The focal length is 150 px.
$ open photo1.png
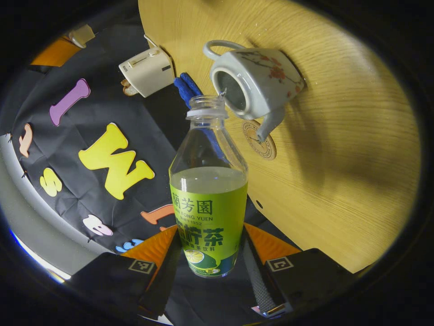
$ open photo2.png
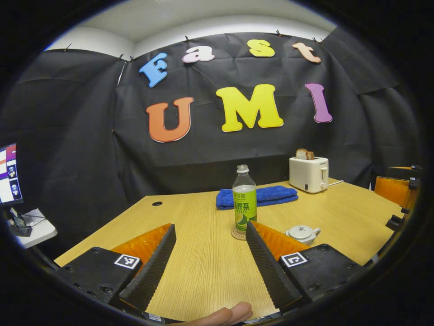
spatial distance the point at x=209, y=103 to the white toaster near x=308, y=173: 0.707 m
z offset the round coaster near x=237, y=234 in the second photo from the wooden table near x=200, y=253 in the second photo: 0.068 m
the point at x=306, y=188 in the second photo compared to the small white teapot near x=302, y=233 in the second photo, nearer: The small white teapot near x=302, y=233 in the second photo
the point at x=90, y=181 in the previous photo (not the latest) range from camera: 0.630 m
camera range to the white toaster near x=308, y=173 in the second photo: 0.579 m
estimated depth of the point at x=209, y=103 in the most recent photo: 0.824 m
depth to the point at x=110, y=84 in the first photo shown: 0.479 m
